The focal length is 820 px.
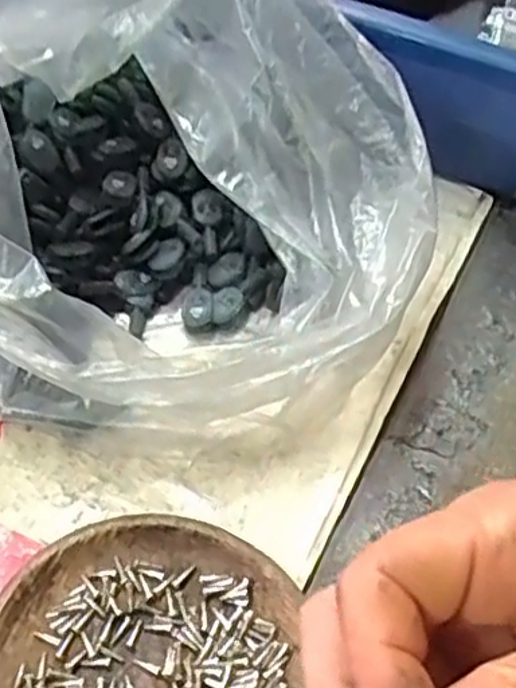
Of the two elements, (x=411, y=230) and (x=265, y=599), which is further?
(x=411, y=230)

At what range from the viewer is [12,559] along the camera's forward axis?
288mm

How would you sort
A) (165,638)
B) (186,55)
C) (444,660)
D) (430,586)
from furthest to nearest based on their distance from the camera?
(186,55) > (165,638) > (444,660) > (430,586)

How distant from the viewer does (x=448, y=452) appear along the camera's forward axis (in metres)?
0.333

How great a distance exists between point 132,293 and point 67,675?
169 millimetres

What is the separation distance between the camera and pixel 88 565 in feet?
0.912

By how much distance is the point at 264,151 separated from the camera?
0.359 m

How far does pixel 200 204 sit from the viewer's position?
1.268 ft

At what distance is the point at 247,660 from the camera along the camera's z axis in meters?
0.261

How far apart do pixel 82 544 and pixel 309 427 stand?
0.104 metres

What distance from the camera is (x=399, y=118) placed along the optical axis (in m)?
0.355

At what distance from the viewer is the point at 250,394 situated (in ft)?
1.006

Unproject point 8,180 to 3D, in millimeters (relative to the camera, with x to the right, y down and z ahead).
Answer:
(-94, -61, 309)

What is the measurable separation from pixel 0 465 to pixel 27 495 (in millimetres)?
18

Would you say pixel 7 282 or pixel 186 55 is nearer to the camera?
pixel 7 282

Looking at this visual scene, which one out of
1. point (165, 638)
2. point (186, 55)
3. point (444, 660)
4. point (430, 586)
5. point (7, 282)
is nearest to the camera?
point (430, 586)

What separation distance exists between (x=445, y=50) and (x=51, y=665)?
30.1cm

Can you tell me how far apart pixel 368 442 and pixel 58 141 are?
19.8 centimetres

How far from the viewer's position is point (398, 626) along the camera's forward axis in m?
0.181

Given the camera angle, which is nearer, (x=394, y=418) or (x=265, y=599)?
(x=265, y=599)

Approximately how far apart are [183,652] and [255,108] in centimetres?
22.5

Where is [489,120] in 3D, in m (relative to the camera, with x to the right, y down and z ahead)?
(0.105, -0.101, 0.394)

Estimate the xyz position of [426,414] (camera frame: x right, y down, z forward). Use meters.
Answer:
(0.069, 0.029, 0.343)
